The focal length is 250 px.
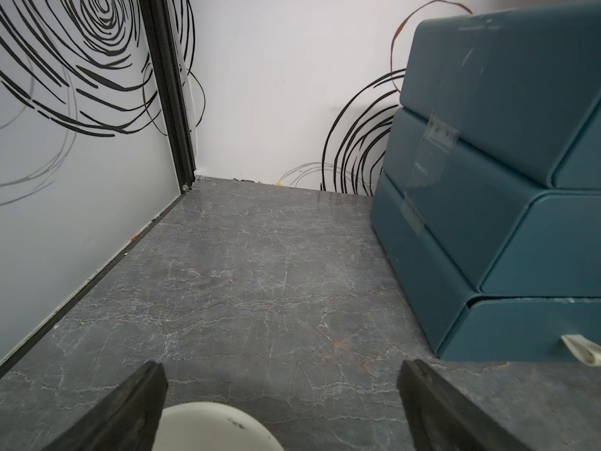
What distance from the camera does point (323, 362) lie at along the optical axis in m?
0.216

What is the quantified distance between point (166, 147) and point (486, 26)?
46.4cm

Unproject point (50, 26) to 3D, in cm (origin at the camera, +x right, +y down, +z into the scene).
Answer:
(-26.3, -19.7, 24.6)

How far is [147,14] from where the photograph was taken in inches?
14.59

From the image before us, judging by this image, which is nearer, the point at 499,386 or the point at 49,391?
the point at 49,391

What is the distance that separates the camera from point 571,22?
0.128 metres

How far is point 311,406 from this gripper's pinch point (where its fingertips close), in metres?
0.121

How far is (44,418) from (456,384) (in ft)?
1.016

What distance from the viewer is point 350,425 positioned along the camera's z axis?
18.1 centimetres

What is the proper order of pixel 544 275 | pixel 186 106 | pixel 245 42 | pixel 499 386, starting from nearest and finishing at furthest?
pixel 544 275 < pixel 499 386 < pixel 245 42 < pixel 186 106

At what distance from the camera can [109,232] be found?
1.124ft

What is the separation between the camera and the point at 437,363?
0.226m

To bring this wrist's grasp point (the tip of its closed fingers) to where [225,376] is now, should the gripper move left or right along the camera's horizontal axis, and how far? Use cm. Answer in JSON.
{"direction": "left", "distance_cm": 5.4}

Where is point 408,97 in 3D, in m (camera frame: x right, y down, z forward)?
(0.112, -0.126, 0.276)

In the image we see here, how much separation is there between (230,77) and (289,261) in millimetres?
331

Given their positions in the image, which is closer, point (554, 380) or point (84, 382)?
point (84, 382)

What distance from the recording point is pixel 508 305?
0.612 feet

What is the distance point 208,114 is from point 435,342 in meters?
0.480

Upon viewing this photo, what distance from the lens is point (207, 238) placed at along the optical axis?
0.332m

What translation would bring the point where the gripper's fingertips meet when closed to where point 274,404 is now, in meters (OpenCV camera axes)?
(-0.013, 0.074, 0.092)

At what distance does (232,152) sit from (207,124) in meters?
0.066

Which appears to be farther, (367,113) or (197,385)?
(367,113)

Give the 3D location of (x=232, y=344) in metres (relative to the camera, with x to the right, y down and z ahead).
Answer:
(-0.062, 0.099, 0.219)

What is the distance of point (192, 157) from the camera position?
502 millimetres

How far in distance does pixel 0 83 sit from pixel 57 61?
64mm

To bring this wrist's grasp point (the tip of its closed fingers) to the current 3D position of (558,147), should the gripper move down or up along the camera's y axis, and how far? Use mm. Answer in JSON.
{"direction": "up", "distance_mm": 87}

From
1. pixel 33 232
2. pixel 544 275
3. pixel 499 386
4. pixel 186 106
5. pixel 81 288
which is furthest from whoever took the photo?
pixel 186 106
